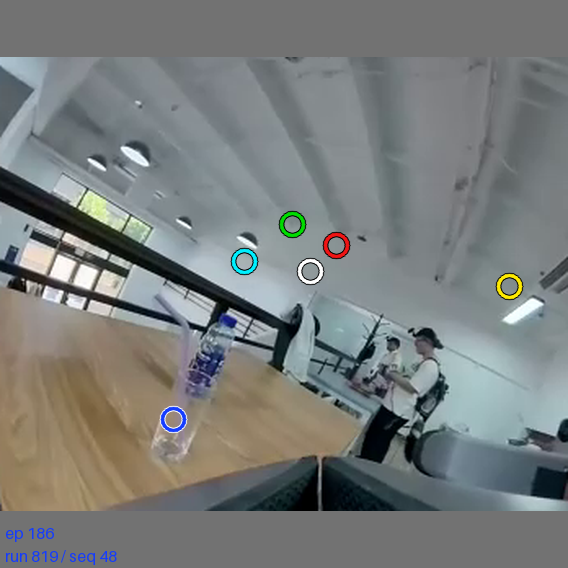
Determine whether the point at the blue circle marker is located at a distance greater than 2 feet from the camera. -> No
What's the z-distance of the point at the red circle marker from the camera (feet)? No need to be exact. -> Approximately 20 feet
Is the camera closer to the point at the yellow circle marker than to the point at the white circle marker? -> Yes
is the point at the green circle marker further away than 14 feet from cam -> Yes
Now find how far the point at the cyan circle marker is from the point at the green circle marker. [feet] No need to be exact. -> Approximately 6 feet
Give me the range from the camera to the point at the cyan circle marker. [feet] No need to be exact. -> Approximately 23 feet
